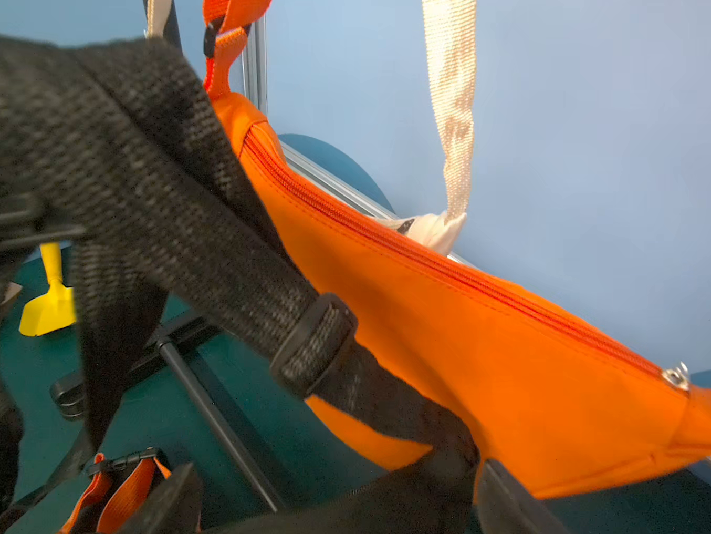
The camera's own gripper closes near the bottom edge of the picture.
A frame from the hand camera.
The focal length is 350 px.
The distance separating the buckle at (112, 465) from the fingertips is 13.5 inches.
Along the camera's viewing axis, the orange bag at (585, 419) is 7.0 inches out.
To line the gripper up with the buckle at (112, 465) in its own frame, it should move 8.4 inches left and 8.1 inches down.
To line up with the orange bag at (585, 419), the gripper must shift right.
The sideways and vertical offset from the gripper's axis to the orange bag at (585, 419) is 4.9 inches right and 1.8 inches down.
